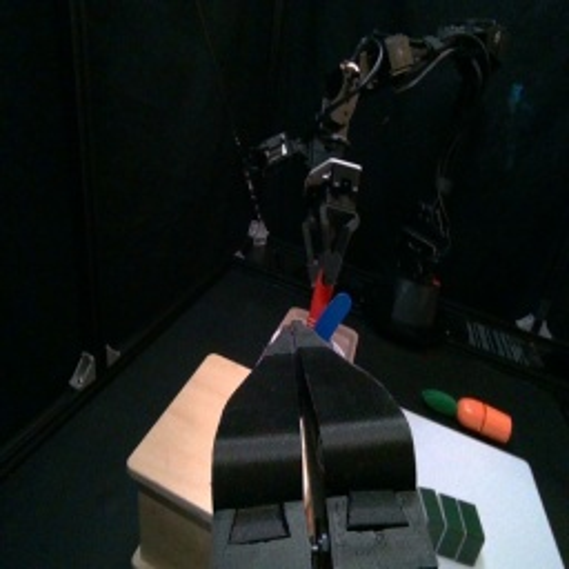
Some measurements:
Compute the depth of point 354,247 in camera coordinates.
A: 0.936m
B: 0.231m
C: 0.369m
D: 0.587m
A

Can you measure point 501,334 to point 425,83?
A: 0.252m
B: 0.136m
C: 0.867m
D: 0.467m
D

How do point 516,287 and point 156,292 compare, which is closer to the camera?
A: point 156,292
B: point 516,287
A

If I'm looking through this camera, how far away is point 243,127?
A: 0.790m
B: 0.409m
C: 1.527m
A

